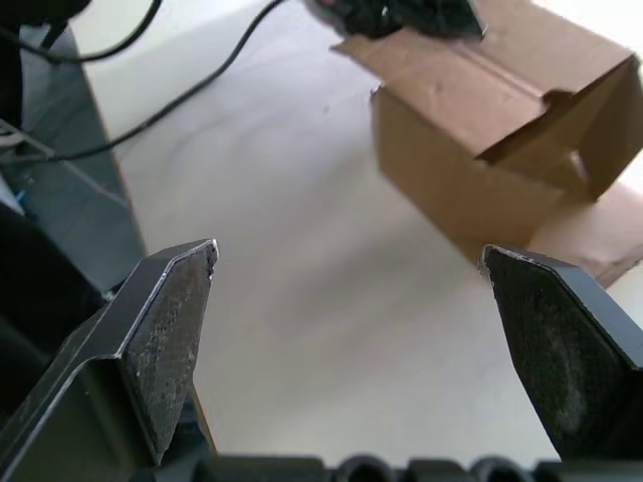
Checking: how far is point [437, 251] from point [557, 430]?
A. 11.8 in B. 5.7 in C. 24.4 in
B

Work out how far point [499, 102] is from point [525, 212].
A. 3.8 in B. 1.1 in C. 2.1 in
C

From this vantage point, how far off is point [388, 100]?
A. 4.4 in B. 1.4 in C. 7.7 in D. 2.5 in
C

